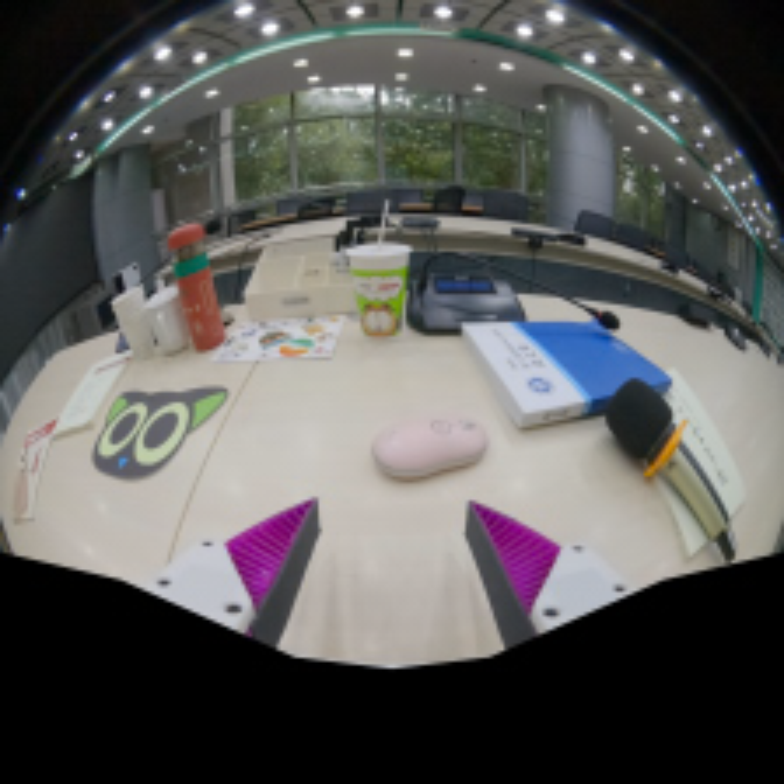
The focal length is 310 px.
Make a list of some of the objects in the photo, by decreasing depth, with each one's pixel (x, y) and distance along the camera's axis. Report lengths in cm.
beige storage box: [302, 278], 53.3 cm
colorful sticker sheet: [316, 337], 47.0 cm
orange bottle: [201, 309], 41.6 cm
white mug: [166, 316], 40.8 cm
black conference microphone: [607, 320], 40.5 cm
green and white cup: [379, 274], 37.7 cm
blue and white box: [540, 372], 33.6 cm
pink computer mouse: [425, 446], 25.2 cm

